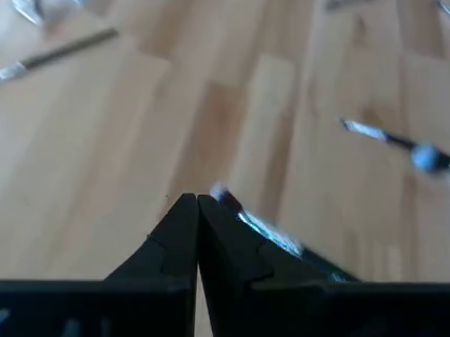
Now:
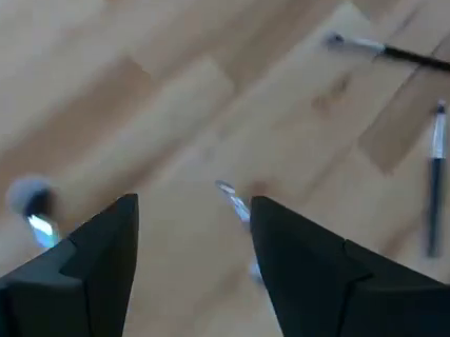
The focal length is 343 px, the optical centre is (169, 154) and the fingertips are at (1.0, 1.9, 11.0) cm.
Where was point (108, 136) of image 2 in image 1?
[239, 136]
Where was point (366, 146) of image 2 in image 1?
[412, 47]
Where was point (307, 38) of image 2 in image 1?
[313, 11]
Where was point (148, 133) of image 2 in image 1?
[264, 119]
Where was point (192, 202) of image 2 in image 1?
[333, 146]
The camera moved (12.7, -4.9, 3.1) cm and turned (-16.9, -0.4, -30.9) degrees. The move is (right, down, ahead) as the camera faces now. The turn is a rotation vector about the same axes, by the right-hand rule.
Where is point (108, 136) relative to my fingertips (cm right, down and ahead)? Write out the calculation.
Match in image 1: (239, 136)
Lens distortion: small
With the camera's turn undone = (239, 136) rotated by (16.9, 0.4, 30.9) degrees = (271, 77)
Shift in x = 271 - 108 = 163 px
Pixels from centre = 271 - 169 = 102 px
Depth = (focal length * move right - pixels from centre * move ahead) / shift = (343 * 12.7 - 102 * 3.1) / 163 = (4356.1 - 316.2) / 163 = 4039.9 / 163 = 24.8 cm
Right of the camera = (x - centre x) * depth / focal length = (108 - 169) * 24.8 / 343 = -4.4 cm
Down from the camera = (y - centre y) * depth / focal length = (136 - 154) * 24.8 / 343 = -1.3 cm
Offset = (right, down, depth) - fingertips = (-4.4, -1.3, 24.8) - (1.0, 1.9, 11.0) = (-5.4, -3.2, 13.8) cm
Between the fingers? no
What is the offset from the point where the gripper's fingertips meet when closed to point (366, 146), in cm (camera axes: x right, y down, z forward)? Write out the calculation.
Match in image 1: (412, 47)
Lens distortion: small
With the camera's turn undone = (412, 47) rotated by (16.9, 0.4, 30.9) degrees = (486, 90)
Shift in x = 486 - 366 = 120 px
Pixels from centre = 486 - 169 = 317 px
Depth = (focal length * move right - pixels from centre * move ahead) / shift = (343 * 12.7 - 317 * 3.1) / 120 = (4356.1 - 982.7) / 120 = 3373.4 / 120 = 28.1 cm
Right of the camera = (x - centre x) * depth / focal length = (366 - 169) * 28.1 / 343 = 16.1 cm
Down from the camera = (y - centre y) * depth / focal length = (146 - 154) * 28.1 / 343 = -0.7 cm
Offset = (right, down, depth) - fingertips = (16.1, -0.7, 28.1) - (1.0, 1.9, 11.0) = (15.1, -2.6, 17.1) cm
Between the fingers? no
